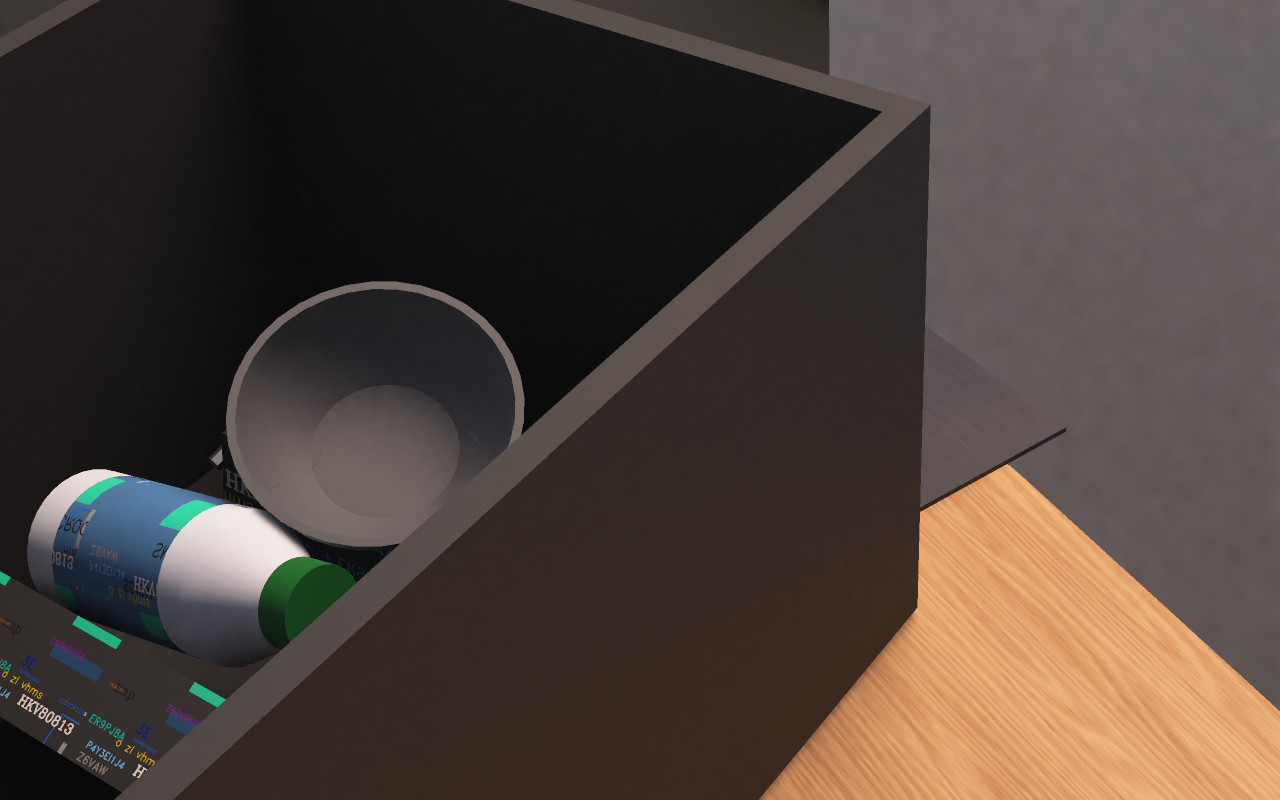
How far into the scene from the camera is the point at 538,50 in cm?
69.4

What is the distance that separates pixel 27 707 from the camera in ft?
2.072

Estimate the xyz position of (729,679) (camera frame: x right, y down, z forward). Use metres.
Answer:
(0.029, 0.089, 0.638)

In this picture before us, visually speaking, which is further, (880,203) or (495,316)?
(495,316)

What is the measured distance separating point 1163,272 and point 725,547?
0.676 m

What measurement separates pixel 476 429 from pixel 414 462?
2.4 centimetres

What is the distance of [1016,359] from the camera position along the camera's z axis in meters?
1.392

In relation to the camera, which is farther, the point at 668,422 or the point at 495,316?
the point at 495,316

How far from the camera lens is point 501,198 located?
2.467ft

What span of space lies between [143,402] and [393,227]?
0.398ft

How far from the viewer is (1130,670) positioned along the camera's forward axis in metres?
0.728

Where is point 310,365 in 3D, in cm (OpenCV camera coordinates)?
(-11.2, -1.2, 68.3)

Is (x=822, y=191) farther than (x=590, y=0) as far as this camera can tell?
No

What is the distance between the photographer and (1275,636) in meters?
1.233

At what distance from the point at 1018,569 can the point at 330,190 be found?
0.314 meters

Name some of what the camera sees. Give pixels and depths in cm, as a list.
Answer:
- bowl (371,411): 68.8 cm

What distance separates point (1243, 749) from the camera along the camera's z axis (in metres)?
0.697

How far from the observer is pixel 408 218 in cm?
79.4
